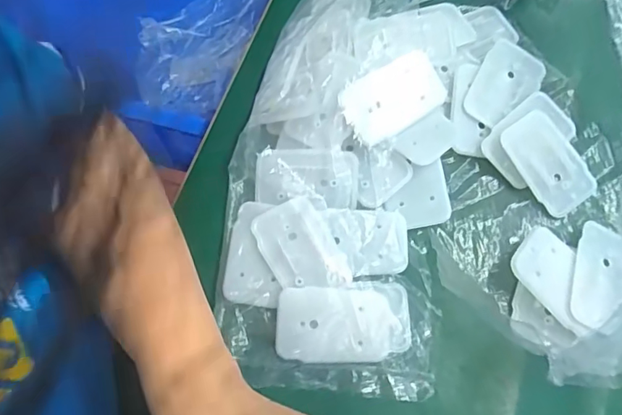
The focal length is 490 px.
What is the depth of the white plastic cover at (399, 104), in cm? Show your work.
Endpoints: (346, 124), (436, 71)
Actual span ≈ 7.0 cm
Span in pixels = √((436 − 346)² + (124 − 71)²) = 104 px
Distance = focal length × actual span / span in pixels = 490 × 7.0 / 104 = 33.0 cm
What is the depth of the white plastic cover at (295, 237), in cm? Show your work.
Endpoints: (288, 201), (337, 286)
Actual span ≈ 6.4 cm
Span in pixels = √((337 − 288)² + (286 − 201)²) = 98 px
Distance = focal length × actual span / span in pixels = 490 × 6.4 / 98 = 32.0 cm
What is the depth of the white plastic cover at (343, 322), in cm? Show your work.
Endpoints: (275, 322), (410, 322)
Actual span ≈ 8.2 cm
Span in pixels = 410 − 275 = 135 px
Distance = focal length × actual span / span in pixels = 490 × 8.2 / 135 = 29.8 cm
